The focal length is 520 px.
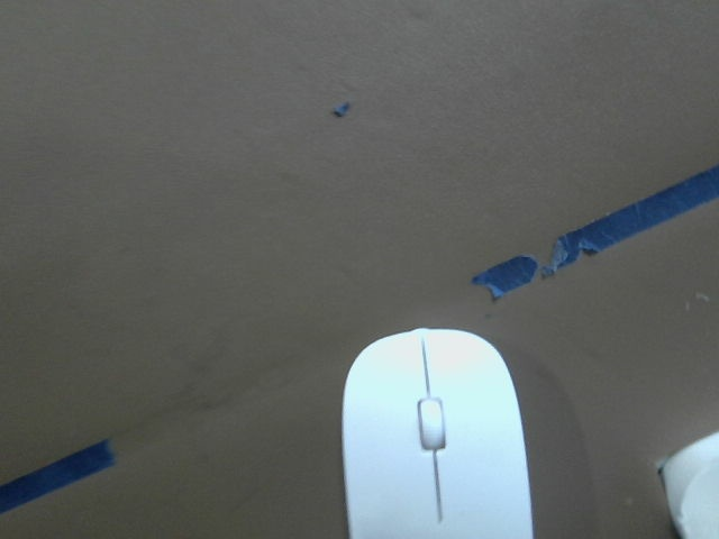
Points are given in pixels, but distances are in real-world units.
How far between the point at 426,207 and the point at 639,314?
8.1 centimetres

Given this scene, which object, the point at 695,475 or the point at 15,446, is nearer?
the point at 695,475

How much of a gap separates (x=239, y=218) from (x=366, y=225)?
0.043 metres

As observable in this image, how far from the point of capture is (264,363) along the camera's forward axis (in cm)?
18.4

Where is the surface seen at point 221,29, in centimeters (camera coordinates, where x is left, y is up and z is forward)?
(4.6, 8.0, 17.2)

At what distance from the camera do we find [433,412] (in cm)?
16.1

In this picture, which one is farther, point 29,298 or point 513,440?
point 29,298

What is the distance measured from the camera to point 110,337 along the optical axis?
18.5 centimetres

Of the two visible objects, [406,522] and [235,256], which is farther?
[235,256]

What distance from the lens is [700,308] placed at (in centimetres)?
17.5

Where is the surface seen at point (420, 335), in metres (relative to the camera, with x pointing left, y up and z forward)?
(-0.019, -0.020, 0.167)

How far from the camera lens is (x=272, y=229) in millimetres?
179

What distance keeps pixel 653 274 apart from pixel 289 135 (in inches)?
5.14

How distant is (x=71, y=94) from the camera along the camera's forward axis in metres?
0.177

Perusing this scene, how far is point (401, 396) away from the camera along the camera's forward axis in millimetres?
162

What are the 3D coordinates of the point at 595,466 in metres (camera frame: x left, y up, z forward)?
(-0.082, -0.068, 0.182)

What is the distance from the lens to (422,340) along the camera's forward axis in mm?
166

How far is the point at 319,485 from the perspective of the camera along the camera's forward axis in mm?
187

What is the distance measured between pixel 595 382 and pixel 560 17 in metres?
0.122

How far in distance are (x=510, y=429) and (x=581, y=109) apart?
4.13 inches

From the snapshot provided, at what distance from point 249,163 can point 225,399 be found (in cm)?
8.3
